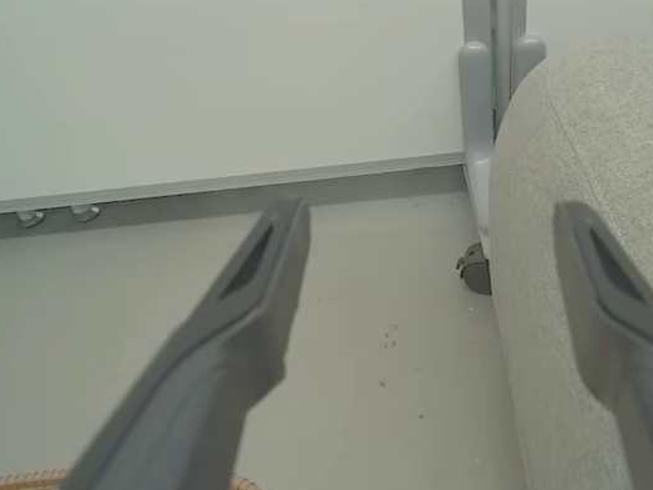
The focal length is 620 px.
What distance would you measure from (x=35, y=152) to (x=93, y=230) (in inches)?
5.84

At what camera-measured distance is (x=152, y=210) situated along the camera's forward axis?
38.28 inches

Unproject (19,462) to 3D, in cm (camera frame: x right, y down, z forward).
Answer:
(-30.2, 21.4, 67.9)

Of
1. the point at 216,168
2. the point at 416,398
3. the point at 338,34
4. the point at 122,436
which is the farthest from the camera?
the point at 216,168

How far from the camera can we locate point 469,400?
62.0 cm

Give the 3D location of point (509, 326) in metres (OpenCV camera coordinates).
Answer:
(0.135, 0.060, 0.451)

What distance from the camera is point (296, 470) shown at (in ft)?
1.998

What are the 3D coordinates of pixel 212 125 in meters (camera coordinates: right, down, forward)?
(-0.147, -0.157, 0.815)

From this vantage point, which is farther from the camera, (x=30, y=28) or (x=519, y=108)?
(x=30, y=28)

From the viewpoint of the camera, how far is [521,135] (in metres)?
0.435

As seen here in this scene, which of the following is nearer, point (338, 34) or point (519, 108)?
point (519, 108)

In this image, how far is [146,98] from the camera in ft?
2.611

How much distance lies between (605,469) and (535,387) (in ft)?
0.342

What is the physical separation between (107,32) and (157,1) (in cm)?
7.6

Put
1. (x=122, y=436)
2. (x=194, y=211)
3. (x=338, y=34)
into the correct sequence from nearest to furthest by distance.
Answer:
(x=122, y=436) < (x=338, y=34) < (x=194, y=211)

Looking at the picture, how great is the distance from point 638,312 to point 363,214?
2.588ft

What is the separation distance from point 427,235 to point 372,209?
0.331ft

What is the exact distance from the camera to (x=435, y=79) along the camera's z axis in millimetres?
748

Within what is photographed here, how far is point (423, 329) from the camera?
69.6 centimetres

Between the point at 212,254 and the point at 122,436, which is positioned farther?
the point at 212,254

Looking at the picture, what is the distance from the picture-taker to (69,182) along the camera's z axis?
0.892 m

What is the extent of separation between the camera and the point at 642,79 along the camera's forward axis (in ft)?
1.215

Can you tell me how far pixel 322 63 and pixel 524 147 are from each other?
386 mm
